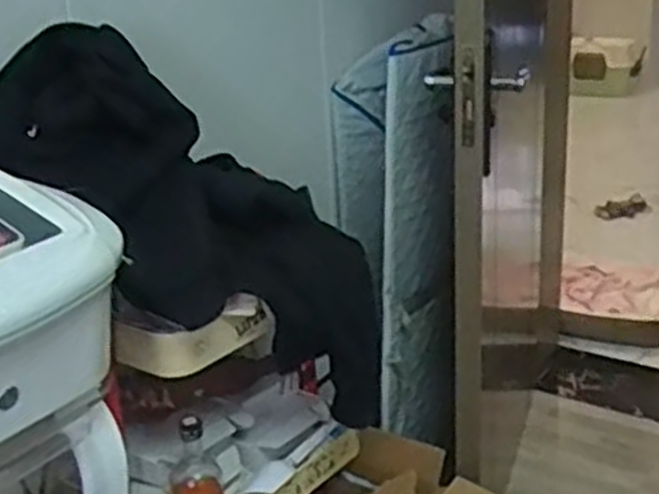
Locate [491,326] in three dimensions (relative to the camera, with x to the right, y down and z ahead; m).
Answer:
(0.388, 0.191, 2.194)

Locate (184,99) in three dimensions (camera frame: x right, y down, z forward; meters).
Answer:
(-0.250, -0.254, 1.587)

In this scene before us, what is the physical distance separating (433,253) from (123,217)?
2.124ft

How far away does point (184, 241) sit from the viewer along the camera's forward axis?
47.21 inches

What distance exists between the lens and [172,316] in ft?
3.669

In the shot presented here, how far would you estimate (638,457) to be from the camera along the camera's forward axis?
1981mm

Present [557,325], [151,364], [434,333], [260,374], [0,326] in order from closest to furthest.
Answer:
[0,326], [151,364], [260,374], [434,333], [557,325]

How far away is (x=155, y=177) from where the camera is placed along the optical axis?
48.64 inches

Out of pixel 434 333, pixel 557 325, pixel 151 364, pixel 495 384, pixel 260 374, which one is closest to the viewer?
pixel 151 364

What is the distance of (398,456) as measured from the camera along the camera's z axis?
62.82 inches

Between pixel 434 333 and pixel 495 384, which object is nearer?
pixel 434 333

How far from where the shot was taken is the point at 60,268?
83.8cm

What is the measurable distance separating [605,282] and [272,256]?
168.1 cm

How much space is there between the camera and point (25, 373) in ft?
2.729

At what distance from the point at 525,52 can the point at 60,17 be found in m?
1.128

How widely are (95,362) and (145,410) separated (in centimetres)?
42.2

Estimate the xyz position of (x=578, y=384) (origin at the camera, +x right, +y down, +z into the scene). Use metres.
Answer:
(0.617, 0.340, 2.272)

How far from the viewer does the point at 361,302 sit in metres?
1.234

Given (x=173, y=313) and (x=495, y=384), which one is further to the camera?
(x=495, y=384)

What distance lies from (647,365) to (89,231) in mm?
1846

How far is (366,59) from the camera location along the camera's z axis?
1.759 m

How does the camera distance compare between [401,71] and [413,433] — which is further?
[413,433]

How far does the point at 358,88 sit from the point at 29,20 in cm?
69.2
